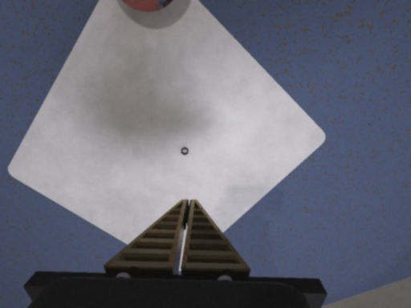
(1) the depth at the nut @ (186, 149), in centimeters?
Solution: 24.2 cm
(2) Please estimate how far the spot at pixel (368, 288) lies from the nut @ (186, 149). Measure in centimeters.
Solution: 43.7 cm
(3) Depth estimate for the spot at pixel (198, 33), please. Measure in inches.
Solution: 7.9 in
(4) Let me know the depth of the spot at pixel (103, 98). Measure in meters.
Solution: 0.224 m
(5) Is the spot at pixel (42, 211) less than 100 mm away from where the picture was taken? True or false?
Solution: False
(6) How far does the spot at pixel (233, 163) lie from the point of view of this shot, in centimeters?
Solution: 25.5 cm
